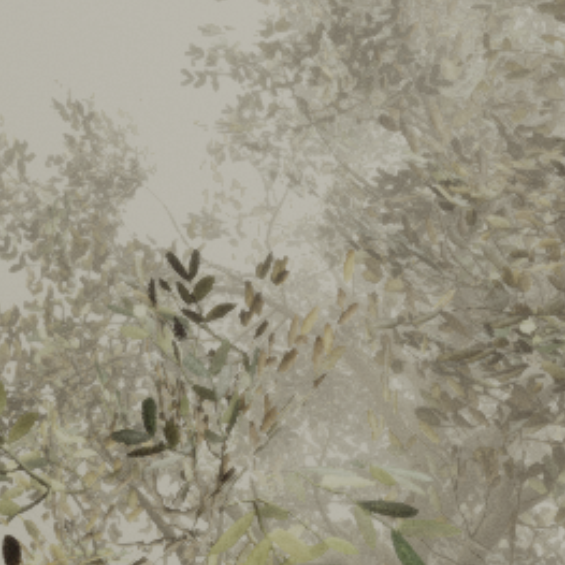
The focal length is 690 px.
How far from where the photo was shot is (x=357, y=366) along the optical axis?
367 inches

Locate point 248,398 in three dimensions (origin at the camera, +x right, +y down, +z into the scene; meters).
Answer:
(-0.19, 0.50, 3.25)

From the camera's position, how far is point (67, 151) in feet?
36.5

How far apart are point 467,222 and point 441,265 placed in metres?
0.77

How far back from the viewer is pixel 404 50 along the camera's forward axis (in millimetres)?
5957

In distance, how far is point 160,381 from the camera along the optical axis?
431 centimetres

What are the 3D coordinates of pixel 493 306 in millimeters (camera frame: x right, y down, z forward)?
(932, 72, 3397)

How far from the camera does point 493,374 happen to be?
4.12 metres

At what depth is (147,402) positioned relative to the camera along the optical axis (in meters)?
2.80

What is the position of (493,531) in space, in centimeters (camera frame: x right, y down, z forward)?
(180, 215, 691)

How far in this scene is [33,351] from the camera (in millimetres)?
7331

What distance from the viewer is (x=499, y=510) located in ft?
22.5

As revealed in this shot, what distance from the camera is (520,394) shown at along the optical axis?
17.3ft
